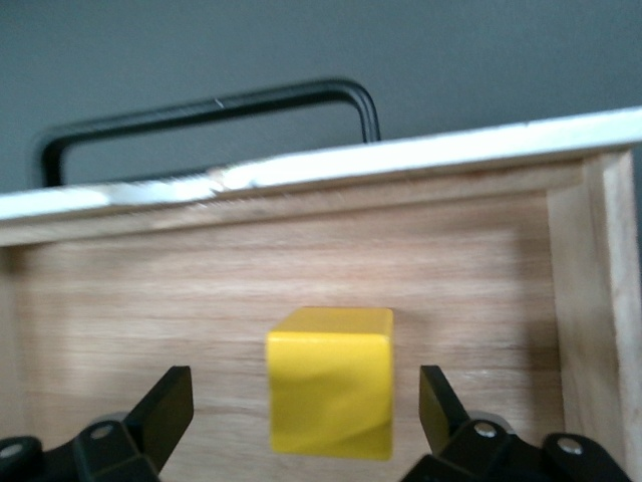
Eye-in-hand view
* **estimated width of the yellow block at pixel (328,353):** 46 millimeters
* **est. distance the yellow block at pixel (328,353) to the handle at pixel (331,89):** 103 millimeters
